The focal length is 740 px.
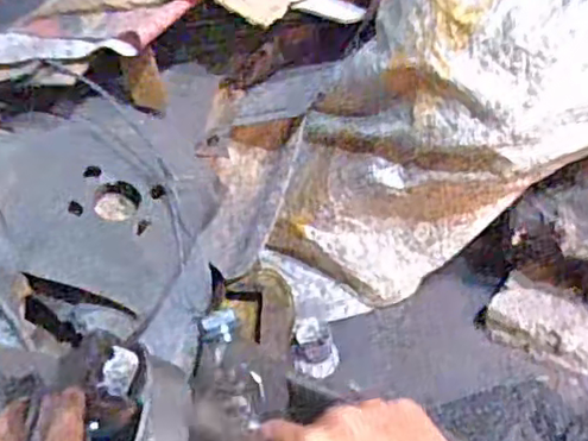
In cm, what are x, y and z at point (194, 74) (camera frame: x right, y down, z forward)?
(-12.3, -18.4, 95.9)

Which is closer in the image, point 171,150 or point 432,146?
point 432,146

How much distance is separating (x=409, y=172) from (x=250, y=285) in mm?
298

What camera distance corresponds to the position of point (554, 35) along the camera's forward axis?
66.4 centimetres

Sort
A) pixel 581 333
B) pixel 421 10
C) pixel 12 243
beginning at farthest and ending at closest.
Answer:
pixel 581 333, pixel 12 243, pixel 421 10

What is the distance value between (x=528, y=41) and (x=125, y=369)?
48.8 cm

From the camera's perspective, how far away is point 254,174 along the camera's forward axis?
3.496 feet

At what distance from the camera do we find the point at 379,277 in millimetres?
1023

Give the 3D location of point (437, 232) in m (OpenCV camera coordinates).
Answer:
(0.194, 0.016, 0.980)

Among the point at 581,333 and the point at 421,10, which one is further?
the point at 581,333

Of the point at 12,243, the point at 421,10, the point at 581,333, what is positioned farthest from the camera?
the point at 581,333

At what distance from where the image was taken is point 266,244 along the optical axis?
102.9 centimetres

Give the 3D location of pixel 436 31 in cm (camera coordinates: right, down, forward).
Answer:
(14.2, -18.7, 72.3)

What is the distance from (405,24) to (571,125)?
0.673 ft

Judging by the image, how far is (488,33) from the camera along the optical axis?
0.69 m

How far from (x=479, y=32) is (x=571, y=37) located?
0.09 meters

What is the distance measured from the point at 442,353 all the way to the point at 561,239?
0.27 meters

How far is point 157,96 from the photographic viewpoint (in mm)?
949

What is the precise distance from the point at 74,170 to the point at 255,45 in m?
0.27

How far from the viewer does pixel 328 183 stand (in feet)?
3.10

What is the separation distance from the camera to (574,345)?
3.235ft

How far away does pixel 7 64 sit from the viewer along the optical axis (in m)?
0.93
